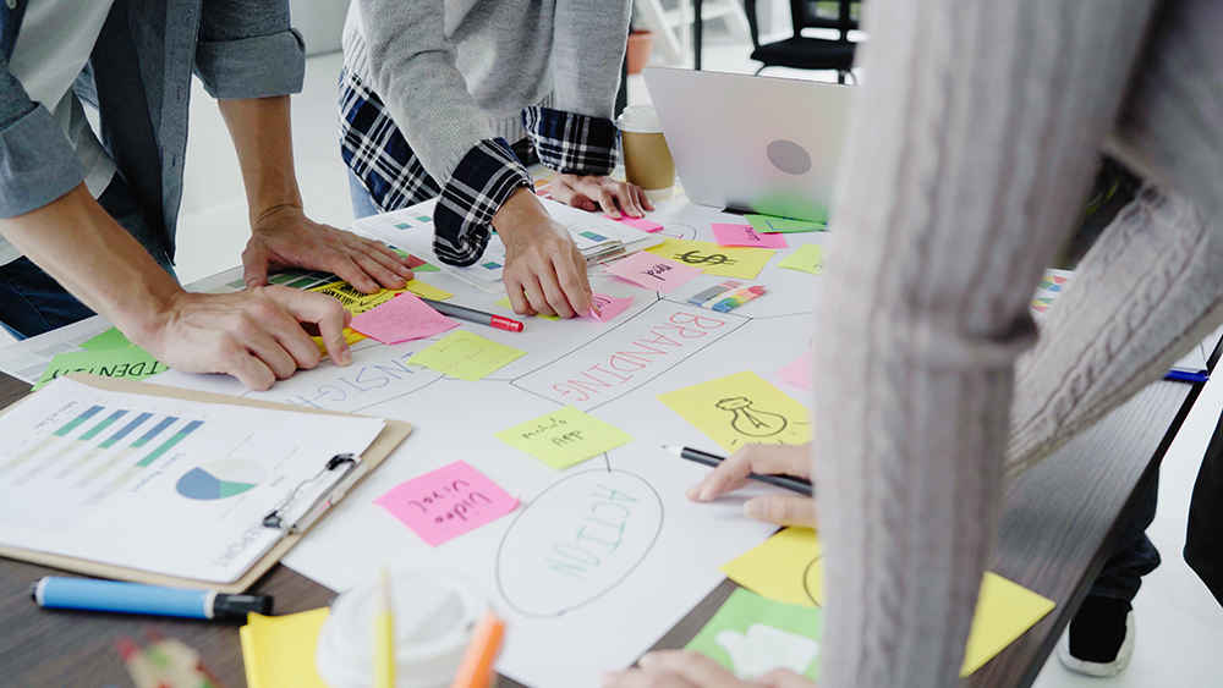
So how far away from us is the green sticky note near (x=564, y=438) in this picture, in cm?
About 80.2cm.
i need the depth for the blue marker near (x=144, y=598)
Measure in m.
It's about 0.642m away.
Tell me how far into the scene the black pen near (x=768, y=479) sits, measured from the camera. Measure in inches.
Looks like 28.3in.
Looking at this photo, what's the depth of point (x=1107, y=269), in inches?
Maybe 22.4in.
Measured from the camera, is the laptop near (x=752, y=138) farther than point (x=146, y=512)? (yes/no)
yes
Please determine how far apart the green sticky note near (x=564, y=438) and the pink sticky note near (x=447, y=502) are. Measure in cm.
Close to 11.2cm.
